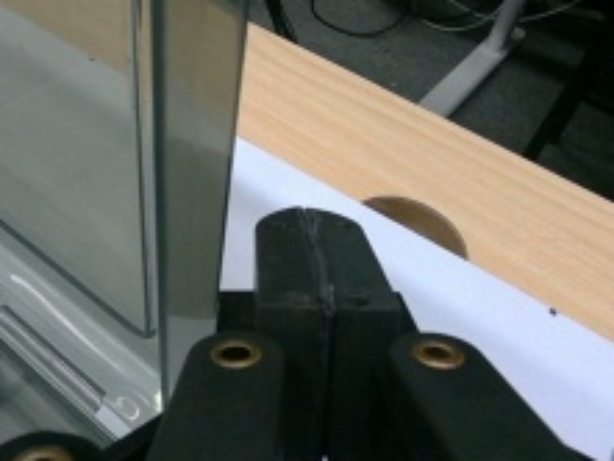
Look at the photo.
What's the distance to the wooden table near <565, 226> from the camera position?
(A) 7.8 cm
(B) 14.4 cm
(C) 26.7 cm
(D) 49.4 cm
C
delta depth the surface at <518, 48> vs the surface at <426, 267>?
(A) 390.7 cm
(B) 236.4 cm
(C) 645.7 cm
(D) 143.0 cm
D
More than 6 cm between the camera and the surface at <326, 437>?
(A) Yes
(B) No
A
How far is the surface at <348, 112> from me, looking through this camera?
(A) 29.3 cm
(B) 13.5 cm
A
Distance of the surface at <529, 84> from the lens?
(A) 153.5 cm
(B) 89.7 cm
A
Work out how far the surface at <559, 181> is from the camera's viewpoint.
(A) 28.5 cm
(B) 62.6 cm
A
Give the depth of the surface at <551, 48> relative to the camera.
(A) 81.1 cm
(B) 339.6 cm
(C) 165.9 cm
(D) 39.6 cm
C
